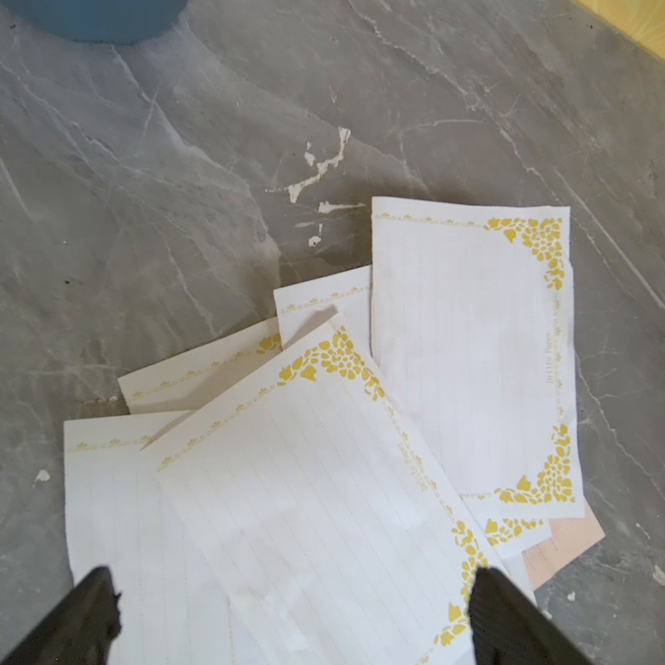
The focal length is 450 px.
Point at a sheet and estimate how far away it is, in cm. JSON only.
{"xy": [471, 291], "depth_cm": 22.5}
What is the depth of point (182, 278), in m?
0.207
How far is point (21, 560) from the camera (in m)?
0.163
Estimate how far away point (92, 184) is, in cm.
20.2
